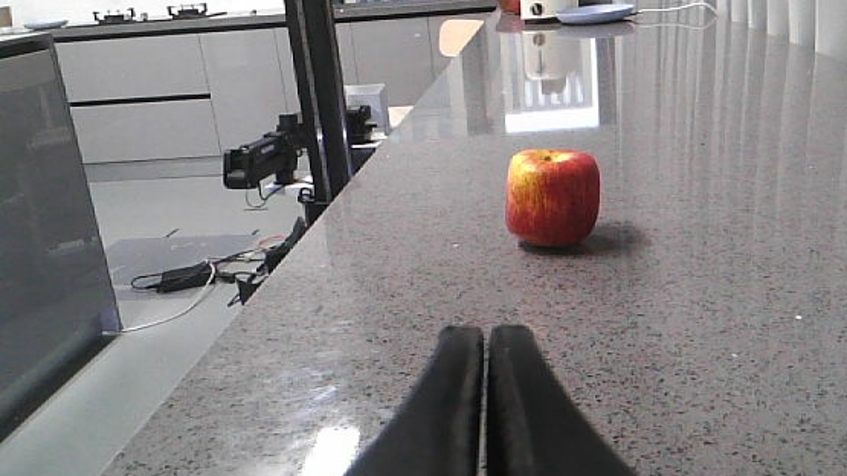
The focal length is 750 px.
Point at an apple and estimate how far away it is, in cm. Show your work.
Location: (553, 199)
Opposite edges: (553, 150), (553, 247)
Apparent size = 247 - 150 = 97 px
Physical size: about 7.0 cm
Distance from the camera = focal length * physical size / apparent size = 750 * 7.0 / 97 = 54.1 cm
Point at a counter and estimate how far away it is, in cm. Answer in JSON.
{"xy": [763, 356], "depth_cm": 37.4}
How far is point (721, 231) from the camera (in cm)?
54.2
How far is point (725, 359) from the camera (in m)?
0.375
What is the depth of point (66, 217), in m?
2.179
